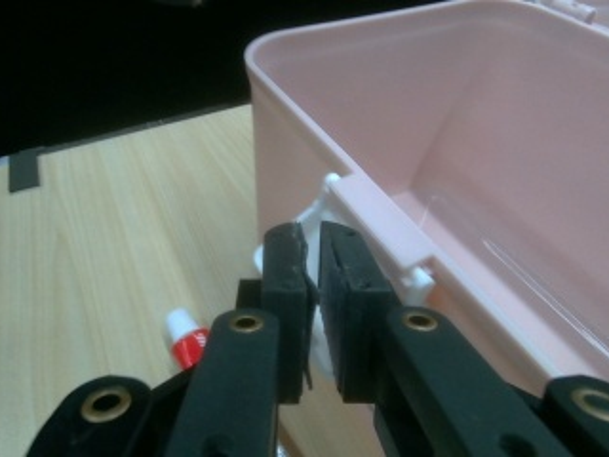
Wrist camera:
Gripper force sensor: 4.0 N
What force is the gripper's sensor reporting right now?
The gripper force sensor reads 4.0 N.

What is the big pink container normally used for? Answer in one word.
Storage

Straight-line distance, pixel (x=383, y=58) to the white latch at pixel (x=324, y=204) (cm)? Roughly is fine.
14 centimeters

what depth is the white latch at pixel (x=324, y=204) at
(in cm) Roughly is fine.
10 centimeters

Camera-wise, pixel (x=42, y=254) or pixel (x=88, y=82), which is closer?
Pixel (x=42, y=254)

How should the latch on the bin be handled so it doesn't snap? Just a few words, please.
Gently, without forcing or twisting it.

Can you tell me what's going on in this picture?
A black two-fingered gripper is positioned at the white latch on the side of an open pink plastic bin, with a small red and white tube or bottle lying on the wooden table nearby.

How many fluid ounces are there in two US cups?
Two US cups equal 16 US fluid ounces.

